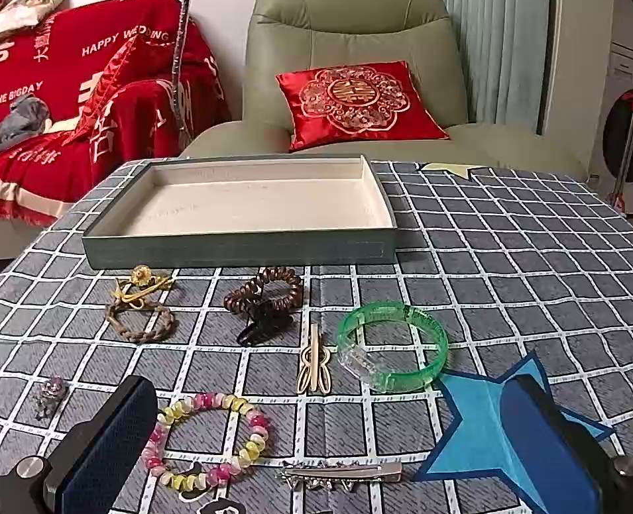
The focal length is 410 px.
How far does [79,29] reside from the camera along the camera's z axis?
1.323m

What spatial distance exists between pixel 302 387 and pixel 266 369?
0.090 ft

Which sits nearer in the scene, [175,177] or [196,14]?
[175,177]

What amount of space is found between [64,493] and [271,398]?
185mm

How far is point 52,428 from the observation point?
20.2cm

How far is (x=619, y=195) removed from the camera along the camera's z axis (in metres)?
1.385

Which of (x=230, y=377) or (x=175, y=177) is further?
(x=175, y=177)

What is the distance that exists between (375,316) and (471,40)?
143.6cm

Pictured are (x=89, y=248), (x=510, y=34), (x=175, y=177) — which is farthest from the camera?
(x=510, y=34)

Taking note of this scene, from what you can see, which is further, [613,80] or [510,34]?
[613,80]

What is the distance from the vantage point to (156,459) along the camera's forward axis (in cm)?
19.2

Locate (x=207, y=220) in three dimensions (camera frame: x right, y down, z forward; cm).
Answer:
(-11.7, -4.0, 42.7)

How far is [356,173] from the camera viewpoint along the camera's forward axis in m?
0.530

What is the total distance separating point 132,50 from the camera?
3.250 ft

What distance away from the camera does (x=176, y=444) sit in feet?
0.668

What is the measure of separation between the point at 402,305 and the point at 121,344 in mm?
209

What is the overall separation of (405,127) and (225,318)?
0.874m

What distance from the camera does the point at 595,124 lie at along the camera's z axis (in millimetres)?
1183

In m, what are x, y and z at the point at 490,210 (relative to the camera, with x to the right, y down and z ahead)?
(0.212, -0.057, 0.465)

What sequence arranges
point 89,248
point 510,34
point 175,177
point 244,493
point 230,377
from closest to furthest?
1. point 244,493
2. point 230,377
3. point 89,248
4. point 175,177
5. point 510,34

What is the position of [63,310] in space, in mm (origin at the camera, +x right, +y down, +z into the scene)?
(-219, 45, 302)

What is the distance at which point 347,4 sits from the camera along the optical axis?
48.54 inches

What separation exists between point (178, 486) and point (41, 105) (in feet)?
5.689
